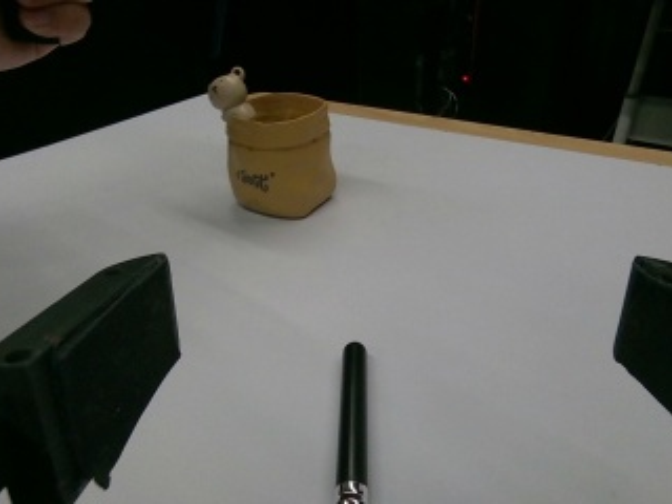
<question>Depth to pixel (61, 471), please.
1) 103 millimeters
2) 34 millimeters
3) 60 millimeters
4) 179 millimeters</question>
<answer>3</answer>
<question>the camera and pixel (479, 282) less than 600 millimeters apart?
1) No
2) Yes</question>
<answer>2</answer>
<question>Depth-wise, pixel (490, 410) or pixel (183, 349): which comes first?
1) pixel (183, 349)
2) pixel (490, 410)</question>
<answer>2</answer>
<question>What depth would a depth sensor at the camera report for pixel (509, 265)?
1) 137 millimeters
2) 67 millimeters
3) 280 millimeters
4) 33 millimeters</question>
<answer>3</answer>
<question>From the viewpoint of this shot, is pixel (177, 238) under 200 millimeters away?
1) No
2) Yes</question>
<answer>1</answer>
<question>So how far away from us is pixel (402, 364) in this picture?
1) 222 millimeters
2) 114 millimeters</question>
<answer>1</answer>
